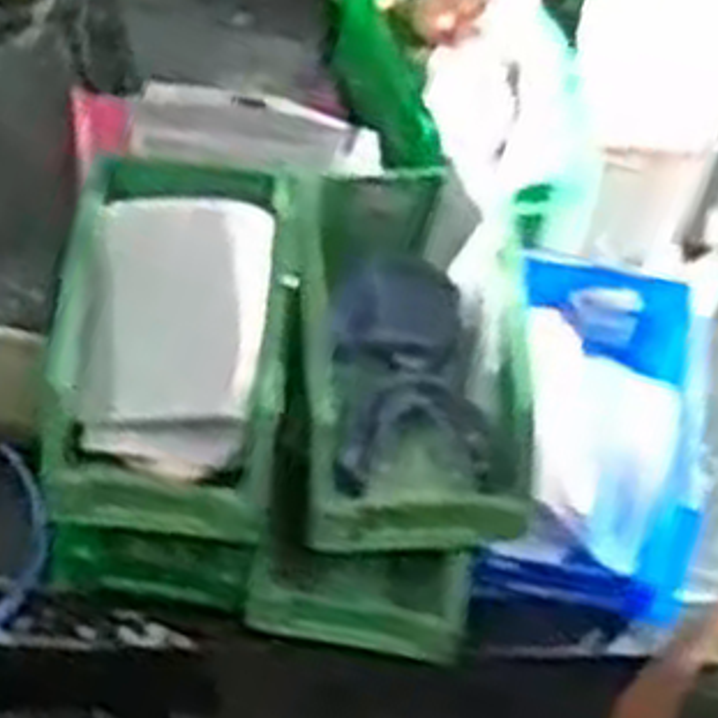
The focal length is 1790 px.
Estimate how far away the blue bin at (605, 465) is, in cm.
91.1
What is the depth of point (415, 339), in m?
0.796
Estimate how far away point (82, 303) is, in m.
0.805
